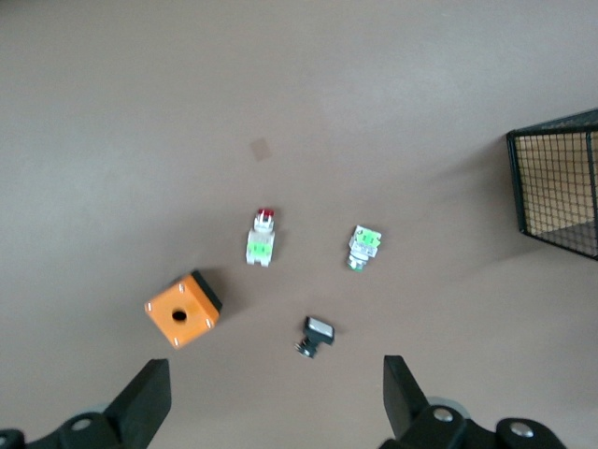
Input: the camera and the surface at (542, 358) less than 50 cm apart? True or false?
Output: False
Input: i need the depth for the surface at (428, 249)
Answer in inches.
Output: Around 22.0 in
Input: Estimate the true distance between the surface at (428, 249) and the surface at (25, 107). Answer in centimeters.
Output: Around 62.3 cm
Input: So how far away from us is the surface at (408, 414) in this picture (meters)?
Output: Around 0.115 m
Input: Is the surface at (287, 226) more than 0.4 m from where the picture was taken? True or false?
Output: True
